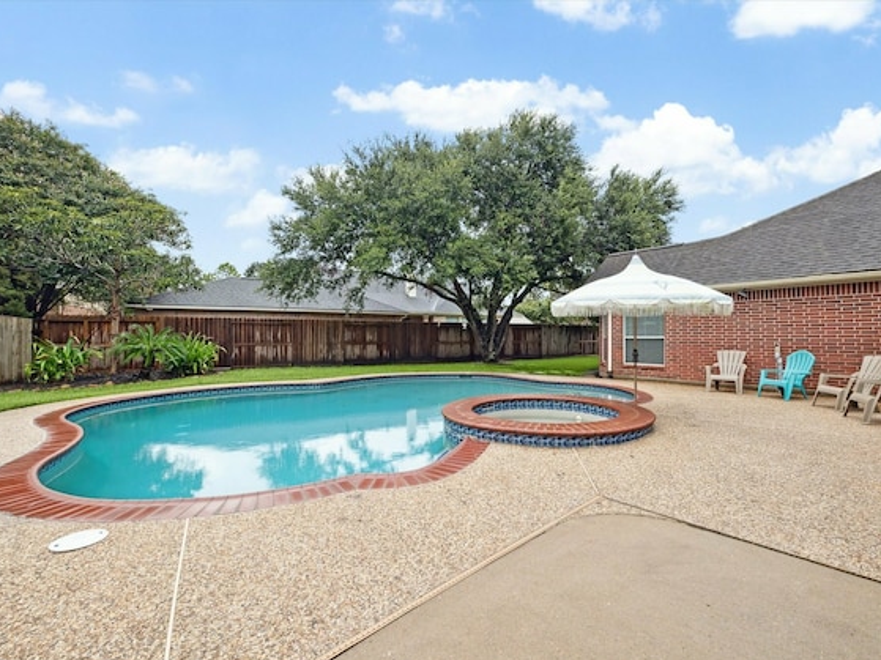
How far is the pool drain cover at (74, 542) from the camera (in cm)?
304.5
